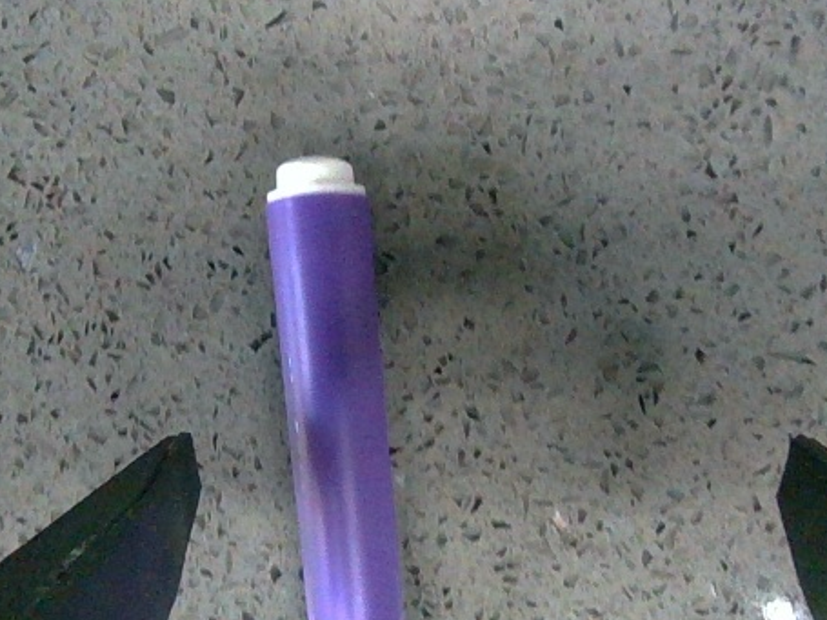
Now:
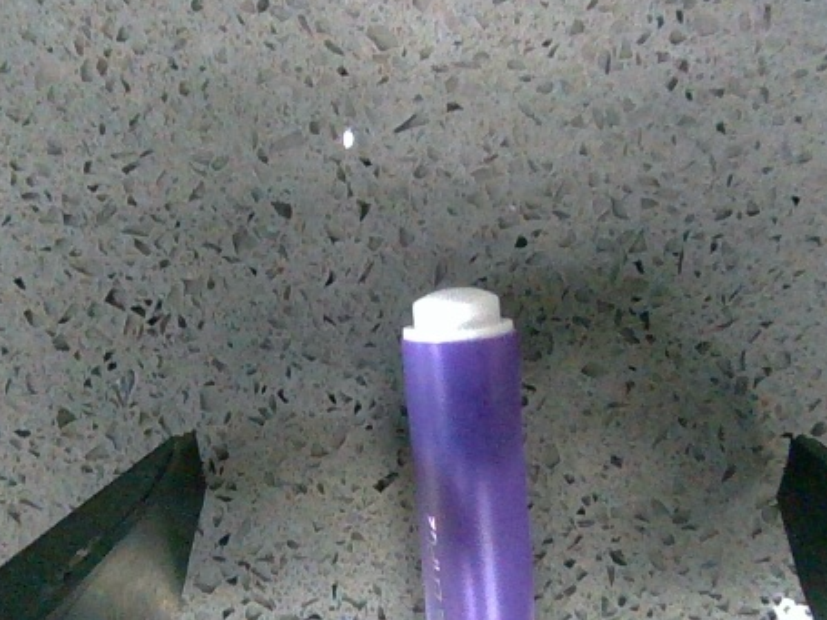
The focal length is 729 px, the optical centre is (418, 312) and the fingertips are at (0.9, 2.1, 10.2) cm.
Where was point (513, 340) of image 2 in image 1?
[364, 200]
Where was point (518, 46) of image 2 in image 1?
out of view
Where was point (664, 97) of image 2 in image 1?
out of view
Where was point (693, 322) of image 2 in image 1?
[536, 198]
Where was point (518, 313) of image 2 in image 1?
[378, 189]
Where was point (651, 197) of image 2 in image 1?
[496, 85]
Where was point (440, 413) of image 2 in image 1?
[294, 263]
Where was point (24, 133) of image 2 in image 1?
out of view
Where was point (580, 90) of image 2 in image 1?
out of view
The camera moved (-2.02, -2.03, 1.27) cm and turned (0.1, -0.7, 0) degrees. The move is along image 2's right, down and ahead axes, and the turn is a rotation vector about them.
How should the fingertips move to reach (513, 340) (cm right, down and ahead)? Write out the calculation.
Same point in image 1: (364, 200)
Lens distortion: small
Corrected for the turn = (364, 200) rotated by (-0.1, 0.7, 0) degrees = (373, 201)
Parallax in x = 373 − 513 = -140 px
Pixels from centre = 373 − 418 = -45 px
Depth = (focal length × move right − pixels from centre × move ahead) / parallax = (729 × (-2.02) − (-45) × 1.27) / (-140) = (-1472.58 − (-57.15)) / (-140) = -1415.43 / (-140) = 10.1 cm
Right of the camera = (x − centre x) × depth / focal length = (513 − 418) × 10.1 / 729 = 1.3 cm
Down from the camera = (y − centre y) × depth / focal length = (340 − 312) × 10.1 / 729 = 0.4 cm
From the fingertips = (right, down, depth) − fingertips = (1.3, 0.4, 10.1) − (0.9, 2.1, 10.2) = (0.4, -1.7, -0.1) cm
If I closed now, would that point be between the fingertips? maybe
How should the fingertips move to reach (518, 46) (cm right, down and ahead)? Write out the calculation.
Same point in image 1: out of view, so can't triangulate
Depth by eye ≈ 10.8 cm
Right of the camera = (x − centre x) × depth / focal length = (518 − 418) × 10.8 / 729 = 1.5 cm
Down from the camera = (y − centre y) × depth / focal length = (46 − 312) × 10.8 / 729 = -3.9 cm
From the fingertips = (right, down, depth) − fingertips = (1.5, -3.9, 10.8) − (0.9, 2.1, 10.2) = (0.6, -6.0, 0.6) cm
If I closed now, would that point be between the fingertips? no
